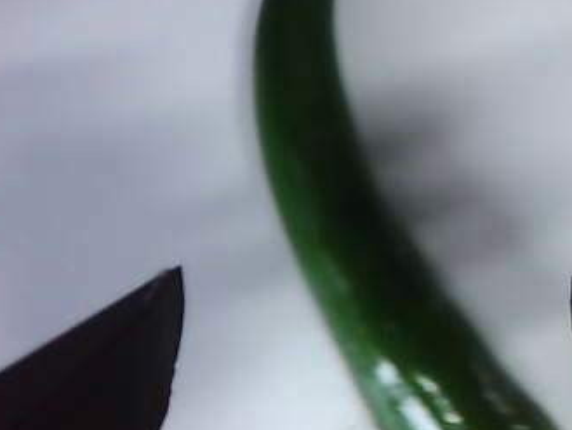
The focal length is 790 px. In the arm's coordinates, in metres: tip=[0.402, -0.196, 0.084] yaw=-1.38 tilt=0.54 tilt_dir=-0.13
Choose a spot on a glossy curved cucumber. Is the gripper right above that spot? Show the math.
Glossy curved cucumber: pixel (367, 255)
Where the gripper would land: (352, 286)
Gap right in the picture ≈ 0.003 m
Gap up in the picture ≈ 0.006 m
Picture right, in the arm's axes = (cos(yaw), sin(yaw)) = (cos(-1.38), sin(-1.38)) = (0.190, -0.982)
Picture up, in the arm's axes = (-sin(yaw), cos(yaw)) = (0.982, 0.190)
Move = gap right · picture right + gap up · picture up = 0.003 · (0.190, -0.982) + 0.006 · (0.982, 0.190) = (0.006, -0.002) m
New position = tip + move = (0.402, -0.196) + (0.006, -0.002) = (0.408, -0.198) m
Length of the move = √(0.006² + (-0.002)²) = 0.006 m
Lined up (within 0.02 m)? 0.006 < 0.02, so yes
